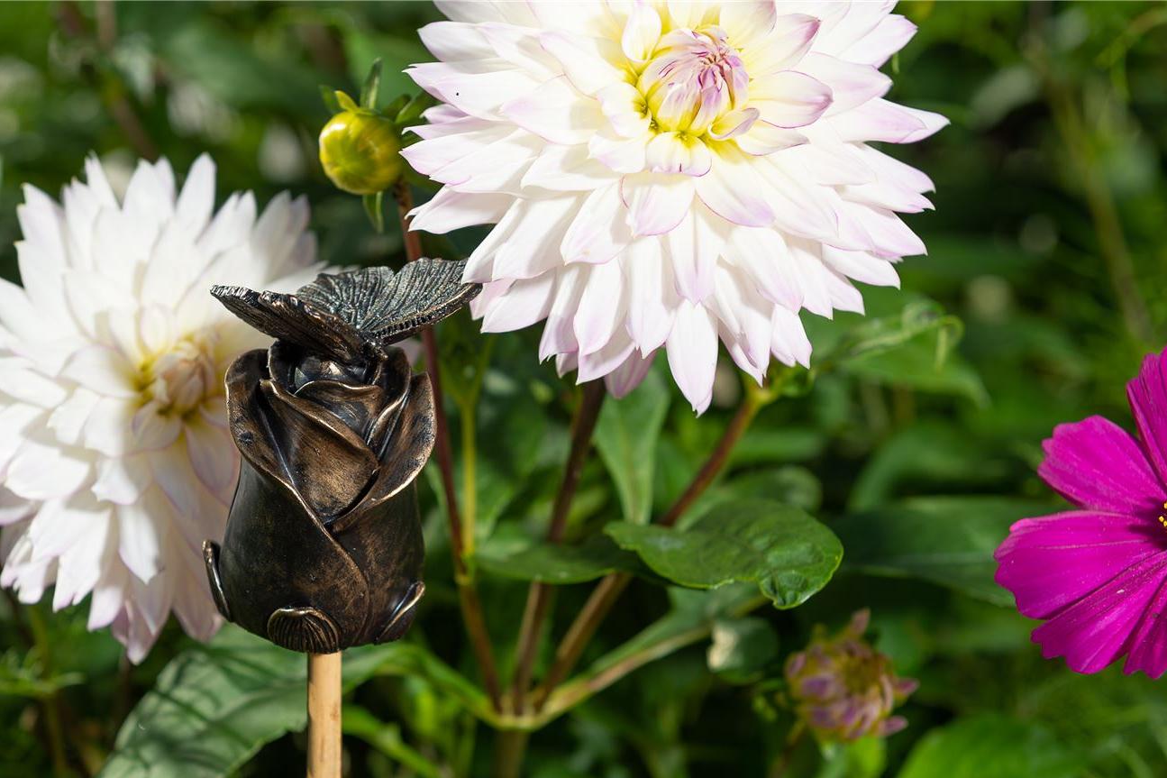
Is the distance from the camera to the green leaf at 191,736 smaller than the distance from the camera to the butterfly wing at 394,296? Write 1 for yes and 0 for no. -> 0
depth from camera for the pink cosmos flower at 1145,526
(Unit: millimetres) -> It's about 454 millimetres away.
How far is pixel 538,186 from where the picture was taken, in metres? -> I'd estimate 0.421 metres.
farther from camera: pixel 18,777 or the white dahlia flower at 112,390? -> Farther: pixel 18,777
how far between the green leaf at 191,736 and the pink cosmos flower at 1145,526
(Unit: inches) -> It comes to 9.7 inches.
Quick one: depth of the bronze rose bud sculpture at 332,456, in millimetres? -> Its depth is about 419 millimetres.
